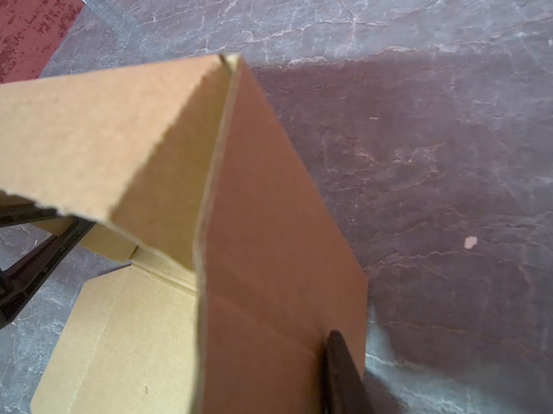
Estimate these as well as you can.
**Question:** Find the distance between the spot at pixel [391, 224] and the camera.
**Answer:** Depth: 17.5 cm.

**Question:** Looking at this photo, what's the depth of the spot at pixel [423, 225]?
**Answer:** The spot at pixel [423, 225] sits about 16.6 cm away.

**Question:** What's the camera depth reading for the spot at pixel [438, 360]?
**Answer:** Approximately 14.5 cm.

